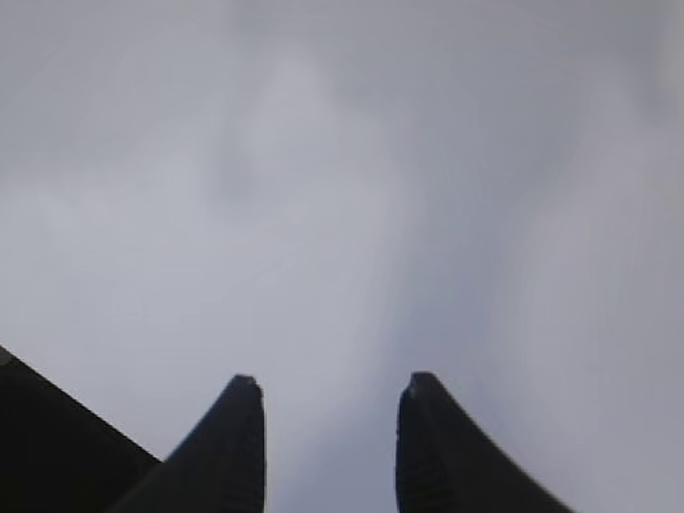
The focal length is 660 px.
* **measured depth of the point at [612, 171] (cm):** 26.2
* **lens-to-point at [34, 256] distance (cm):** 30.9
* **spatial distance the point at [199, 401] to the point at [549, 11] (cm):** 22.2
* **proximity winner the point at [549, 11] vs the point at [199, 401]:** point at [549, 11]
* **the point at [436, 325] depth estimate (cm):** 28.2
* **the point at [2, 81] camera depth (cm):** 30.0
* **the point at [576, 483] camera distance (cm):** 28.1
